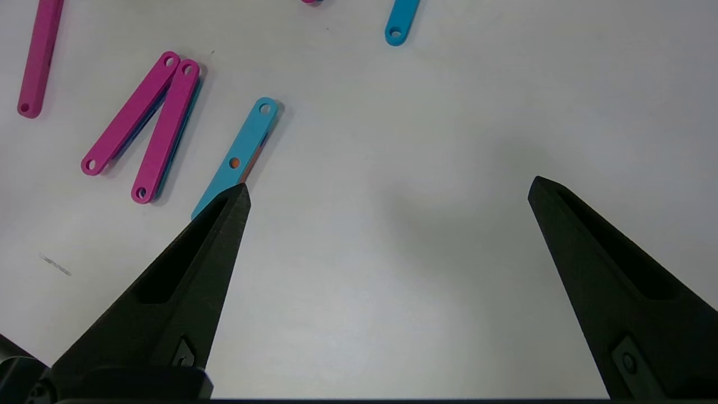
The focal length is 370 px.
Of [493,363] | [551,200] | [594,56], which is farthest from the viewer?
[594,56]

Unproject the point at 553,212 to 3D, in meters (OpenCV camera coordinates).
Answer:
(0.058, 0.002, 0.109)

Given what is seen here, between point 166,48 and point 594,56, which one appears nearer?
point 594,56

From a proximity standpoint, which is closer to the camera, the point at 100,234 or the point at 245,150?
the point at 245,150

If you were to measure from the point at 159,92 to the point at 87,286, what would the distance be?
6.99 inches

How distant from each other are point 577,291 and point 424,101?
0.219m

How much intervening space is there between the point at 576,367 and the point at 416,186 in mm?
167

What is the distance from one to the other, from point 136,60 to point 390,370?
34.9 cm

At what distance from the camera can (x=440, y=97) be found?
288mm

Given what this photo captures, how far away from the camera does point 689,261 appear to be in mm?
247

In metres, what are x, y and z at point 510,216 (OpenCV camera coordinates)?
(0.109, 0.007, 0.267)

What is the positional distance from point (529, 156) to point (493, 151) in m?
0.026

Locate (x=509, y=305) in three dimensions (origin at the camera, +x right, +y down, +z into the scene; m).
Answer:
(0.104, 0.070, 0.258)

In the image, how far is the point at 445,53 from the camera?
0.293 metres

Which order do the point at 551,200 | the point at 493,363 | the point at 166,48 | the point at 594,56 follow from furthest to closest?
the point at 166,48, the point at 594,56, the point at 493,363, the point at 551,200

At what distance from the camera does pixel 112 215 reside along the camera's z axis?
0.316 meters

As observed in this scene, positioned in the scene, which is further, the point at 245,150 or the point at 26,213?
the point at 26,213

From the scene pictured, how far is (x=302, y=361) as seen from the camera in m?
0.273

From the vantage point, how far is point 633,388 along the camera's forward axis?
0.076m

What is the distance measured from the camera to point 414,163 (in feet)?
0.929

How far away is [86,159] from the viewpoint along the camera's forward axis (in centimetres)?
31.5

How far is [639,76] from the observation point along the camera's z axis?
0.269m

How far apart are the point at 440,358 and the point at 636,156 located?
0.665 feet
